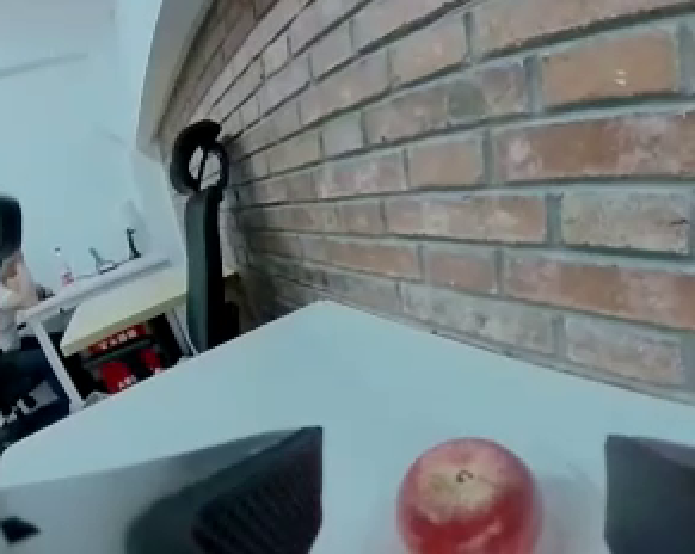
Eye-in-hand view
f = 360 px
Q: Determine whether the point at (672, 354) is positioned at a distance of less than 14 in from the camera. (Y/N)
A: Y
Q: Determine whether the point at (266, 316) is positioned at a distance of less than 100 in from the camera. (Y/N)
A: Y
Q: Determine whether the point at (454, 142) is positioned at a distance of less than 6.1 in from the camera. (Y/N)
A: N
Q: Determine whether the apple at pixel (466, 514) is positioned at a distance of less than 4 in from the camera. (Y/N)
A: N
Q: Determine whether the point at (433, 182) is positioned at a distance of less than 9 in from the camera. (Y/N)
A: N
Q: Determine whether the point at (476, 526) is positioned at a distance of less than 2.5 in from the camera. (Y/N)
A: N
